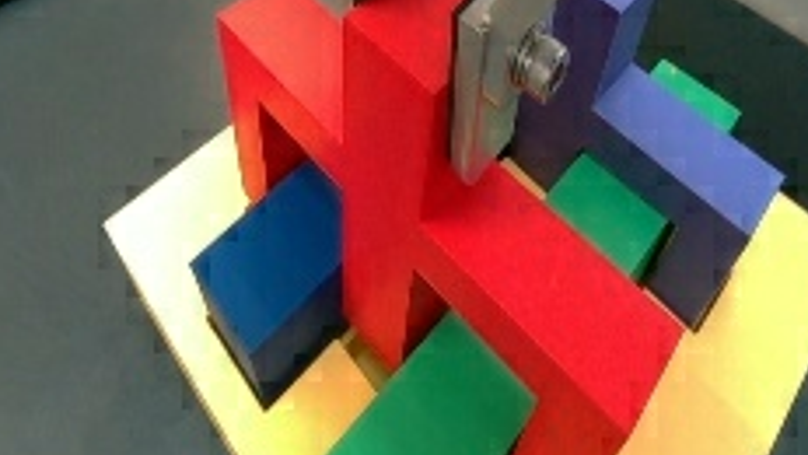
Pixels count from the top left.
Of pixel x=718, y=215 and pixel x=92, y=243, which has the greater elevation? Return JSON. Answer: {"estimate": "pixel x=718, y=215"}
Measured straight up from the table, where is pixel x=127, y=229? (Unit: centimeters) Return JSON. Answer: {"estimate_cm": 5.3}
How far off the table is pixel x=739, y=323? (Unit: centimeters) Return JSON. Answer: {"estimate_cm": 5.3}
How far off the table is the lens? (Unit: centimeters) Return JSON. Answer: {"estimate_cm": 24.2}
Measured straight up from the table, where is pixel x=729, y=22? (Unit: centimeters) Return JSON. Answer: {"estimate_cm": 5.5}
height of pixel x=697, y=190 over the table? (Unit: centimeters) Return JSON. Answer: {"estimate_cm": 9.7}
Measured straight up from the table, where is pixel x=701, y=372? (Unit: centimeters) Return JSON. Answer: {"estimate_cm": 5.4}
